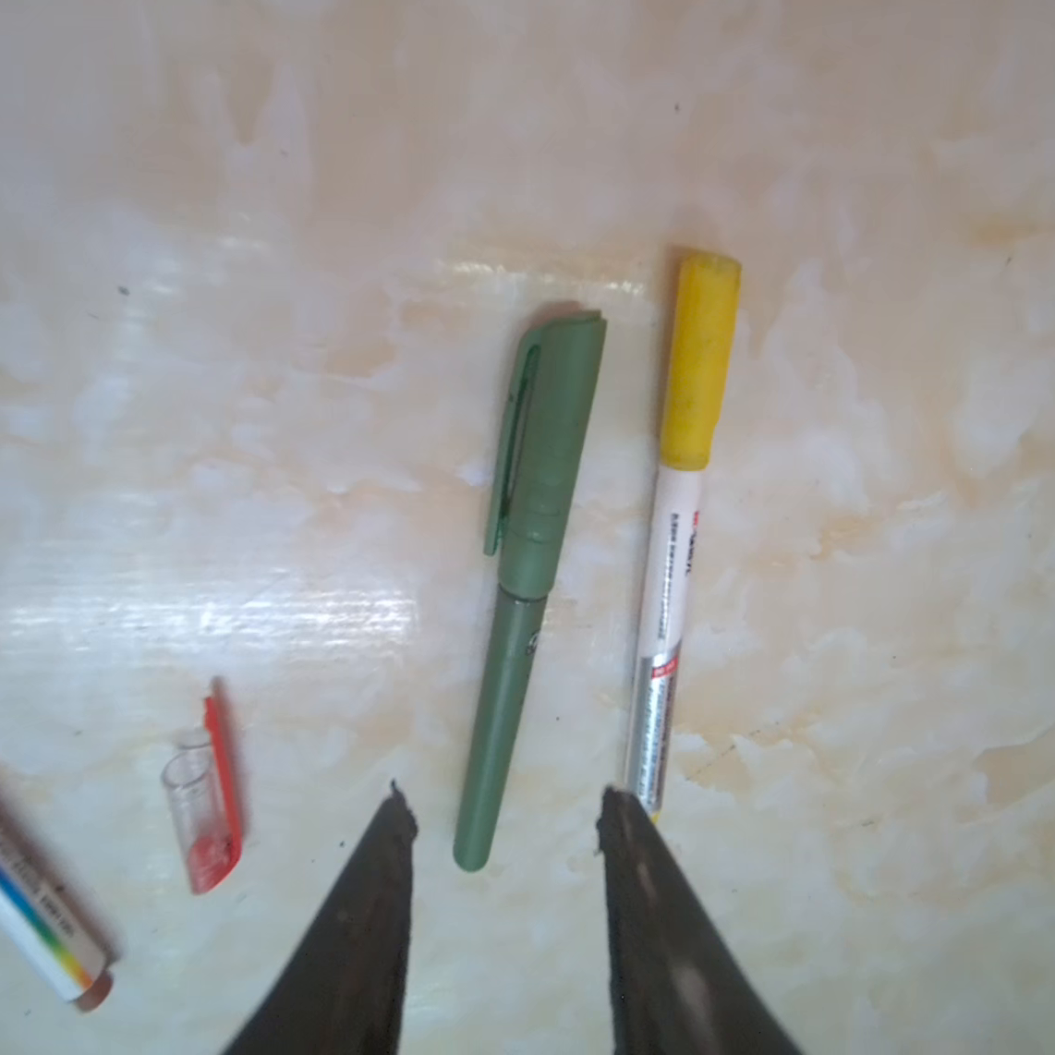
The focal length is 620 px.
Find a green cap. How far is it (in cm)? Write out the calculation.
Position in the image: (555, 406)
Edges: (511, 593), (566, 316)
Size in the image = sqrt((566 - 511)^2 + (593 - 316)^2) = 282 px
True size: about 5.7 cm
Depth = focal length * true size / size in the image = 620 * 5.7 / 282 = 12.5 cm
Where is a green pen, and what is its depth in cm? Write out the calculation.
Position in the image: (507, 677)
Edges: (459, 865), (566, 317)
Size in the image = sqrt((566 - 459)^2 + (865 - 317)^2) = 558 px
True size: about 13.6 cm
Depth = focal length * true size / size in the image = 620 * 13.6 / 558 = 15.1 cm
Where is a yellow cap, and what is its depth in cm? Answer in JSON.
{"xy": [698, 358], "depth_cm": 12.7}
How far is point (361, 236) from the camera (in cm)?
11.8
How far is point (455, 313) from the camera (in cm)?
12.6
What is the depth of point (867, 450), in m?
0.153
